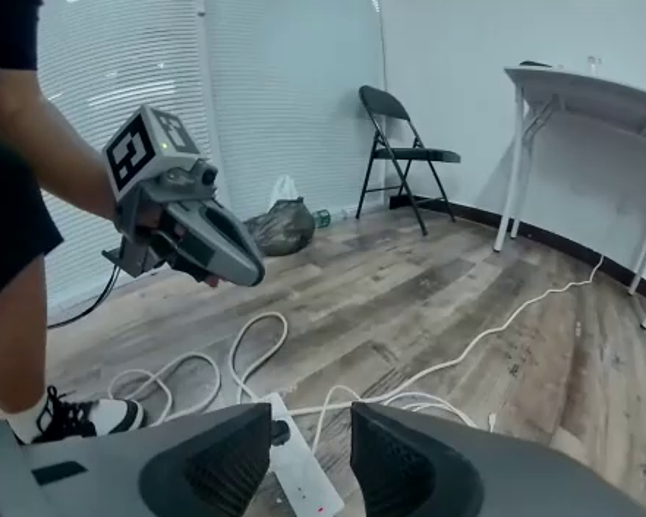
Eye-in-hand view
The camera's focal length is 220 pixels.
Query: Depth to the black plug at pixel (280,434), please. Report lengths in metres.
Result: 0.23 metres
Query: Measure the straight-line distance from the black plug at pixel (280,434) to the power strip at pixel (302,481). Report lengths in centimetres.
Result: 7 centimetres
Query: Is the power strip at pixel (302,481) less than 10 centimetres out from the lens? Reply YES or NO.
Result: NO
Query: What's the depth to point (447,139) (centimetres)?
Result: 130 centimetres
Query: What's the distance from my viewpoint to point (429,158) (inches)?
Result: 39 inches
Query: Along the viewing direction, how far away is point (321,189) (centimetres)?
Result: 128 centimetres
